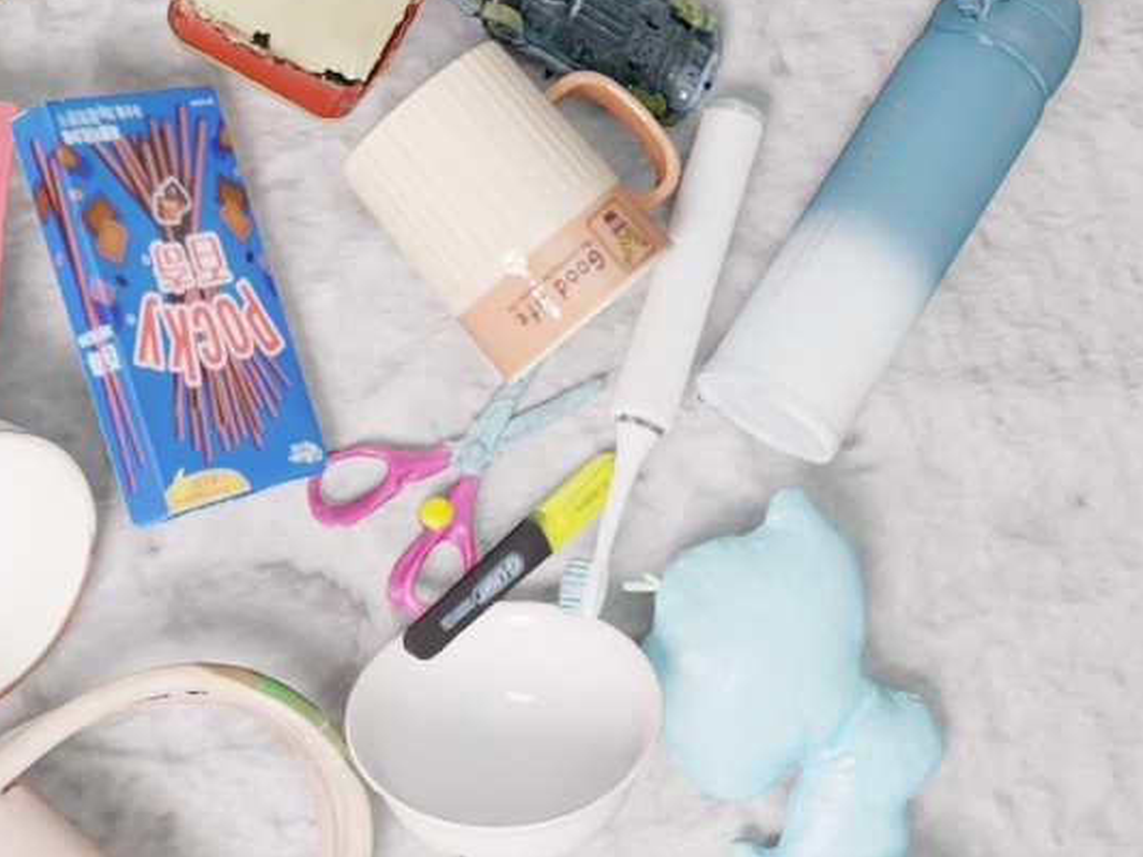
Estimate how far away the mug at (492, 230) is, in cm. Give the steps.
Edge pixels: (440, 70), (622, 295)
Physical size ≈ 11.2 cm
Apparent size = √((622 − 440)² + (295 − 70)²) = 289 px
Focal length ≈ 1970 px
Depth = focal length × physical size ÷ apparent size = 1970 × 11.2 ÷ 289 = 76.3 cm
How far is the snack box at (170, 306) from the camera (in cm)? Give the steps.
Edge pixels: (109, 94), (232, 500)
Physical size ≈ 15.9 cm
Apparent size = √((232 − 109)² + (500 − 94)²) = 424 px
Depth = focal length × physical size ÷ apparent size = 1970 × 15.9 ÷ 424 = 73.9 cm
